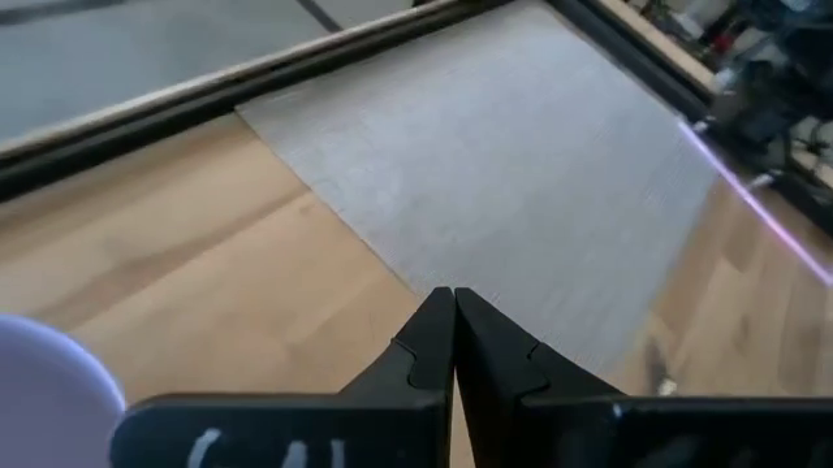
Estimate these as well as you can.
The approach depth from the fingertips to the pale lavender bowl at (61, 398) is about forty-seven millimetres.
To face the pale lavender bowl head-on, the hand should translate one hundred sixty-three millimetres left and sixty-nine millimetres down.
